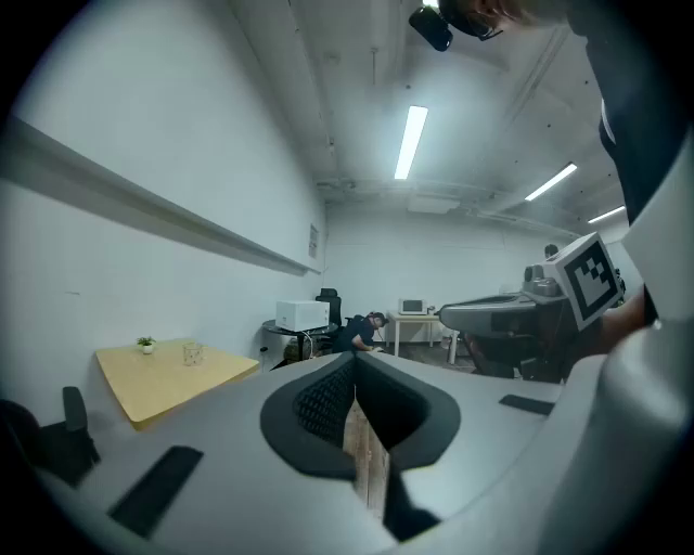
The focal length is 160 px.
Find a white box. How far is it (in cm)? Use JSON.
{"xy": [295, 314], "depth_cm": 131.6}
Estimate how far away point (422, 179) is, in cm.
248.3
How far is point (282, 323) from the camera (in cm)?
139.8
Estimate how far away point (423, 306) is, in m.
2.50
